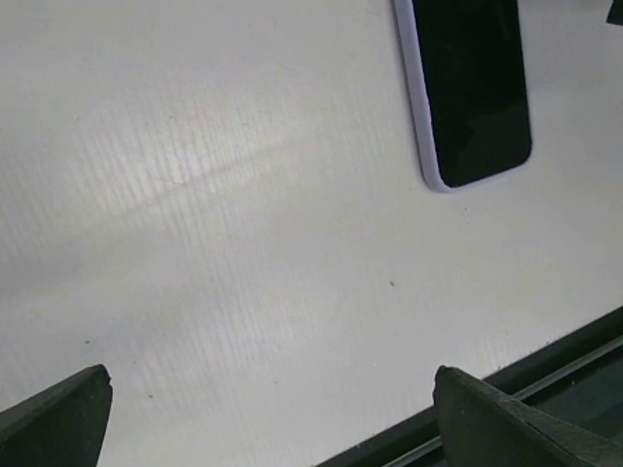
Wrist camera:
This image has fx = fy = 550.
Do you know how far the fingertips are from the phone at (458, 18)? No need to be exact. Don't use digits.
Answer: Two hundred thirty-five millimetres
